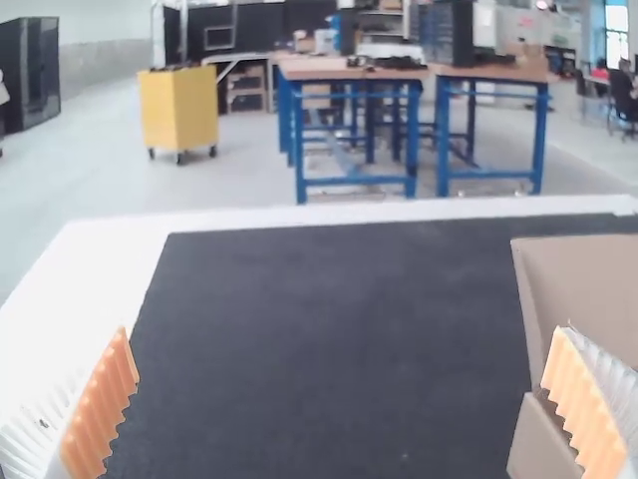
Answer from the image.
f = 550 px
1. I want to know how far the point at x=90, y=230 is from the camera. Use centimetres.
99.4
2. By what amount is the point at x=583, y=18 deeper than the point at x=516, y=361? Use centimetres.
578.8
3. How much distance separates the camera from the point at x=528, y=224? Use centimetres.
102.3
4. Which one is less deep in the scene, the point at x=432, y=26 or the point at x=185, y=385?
point at x=185, y=385
